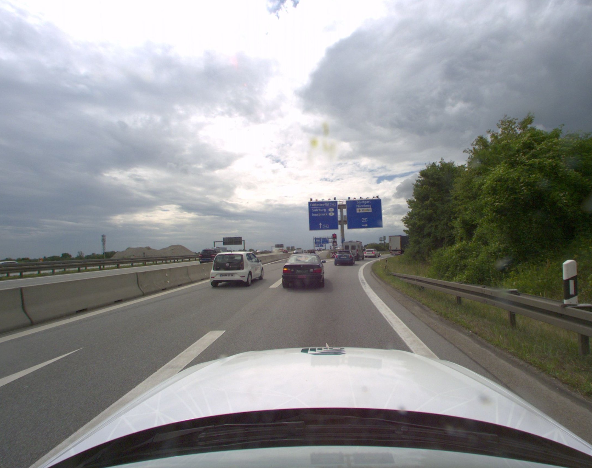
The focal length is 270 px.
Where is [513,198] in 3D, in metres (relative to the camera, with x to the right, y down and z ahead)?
(7.58, -1.22, 8.67)

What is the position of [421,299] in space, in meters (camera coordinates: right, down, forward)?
(3.59, 1.84, 7.18)

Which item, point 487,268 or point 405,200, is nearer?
point 487,268

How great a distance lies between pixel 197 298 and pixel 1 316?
13.4ft

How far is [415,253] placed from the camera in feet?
79.5

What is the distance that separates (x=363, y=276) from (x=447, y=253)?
435 cm

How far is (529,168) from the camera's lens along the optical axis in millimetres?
8759

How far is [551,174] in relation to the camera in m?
8.69

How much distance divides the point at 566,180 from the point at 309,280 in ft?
29.9

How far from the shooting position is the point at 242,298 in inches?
337

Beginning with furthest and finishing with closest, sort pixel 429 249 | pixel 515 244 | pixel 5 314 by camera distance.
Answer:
pixel 429 249 > pixel 515 244 > pixel 5 314

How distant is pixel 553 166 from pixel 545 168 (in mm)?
238

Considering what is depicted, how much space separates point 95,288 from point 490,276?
1301cm

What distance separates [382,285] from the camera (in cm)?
1027

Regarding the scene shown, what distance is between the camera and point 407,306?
260 inches

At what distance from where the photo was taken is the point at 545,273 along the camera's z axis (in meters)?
7.31

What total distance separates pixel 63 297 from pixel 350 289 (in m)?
8.10

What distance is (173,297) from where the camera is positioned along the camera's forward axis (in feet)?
29.7

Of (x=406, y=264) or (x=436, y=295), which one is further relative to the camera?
(x=406, y=264)

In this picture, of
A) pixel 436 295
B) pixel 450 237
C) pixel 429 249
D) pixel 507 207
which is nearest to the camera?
pixel 436 295

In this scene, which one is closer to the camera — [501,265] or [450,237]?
[501,265]

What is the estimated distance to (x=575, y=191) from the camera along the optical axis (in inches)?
314

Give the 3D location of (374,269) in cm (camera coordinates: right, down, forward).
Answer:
(549, 243, 1775)
